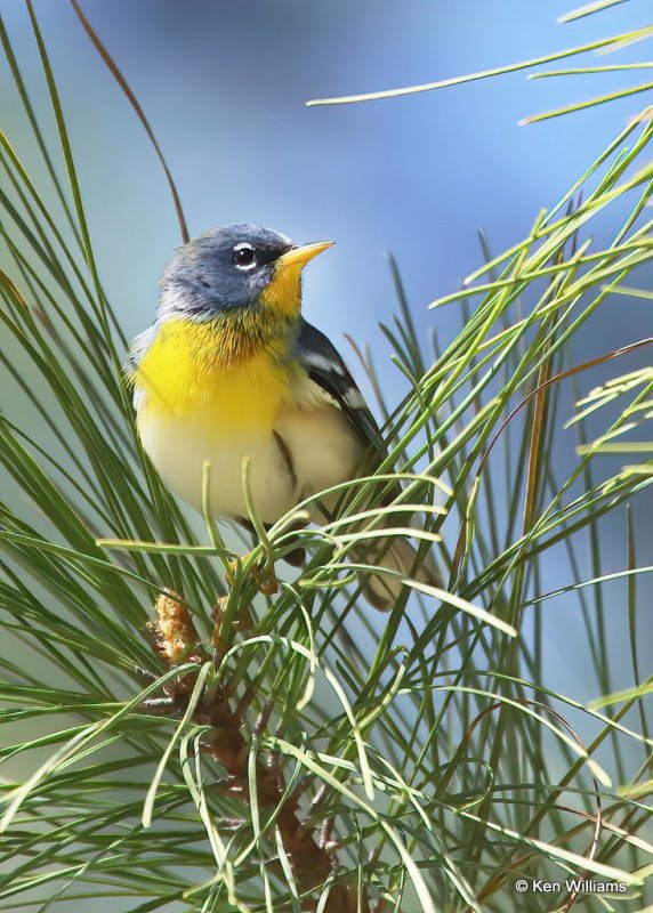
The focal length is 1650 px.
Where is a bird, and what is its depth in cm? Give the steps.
Pixel: (255, 392)
Opposite edges: (179, 248), (378, 607)
Apparent span = √((378 − 179)² + (607 − 248)²) = 410 px
Real span ≈ 9.4 cm
Depth = focal length × real span ÷ apparent span = 1650 × 9.4 ÷ 410 = 37.8 cm
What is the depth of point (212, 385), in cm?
35.7
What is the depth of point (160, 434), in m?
0.356
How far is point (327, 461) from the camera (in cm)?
38.2
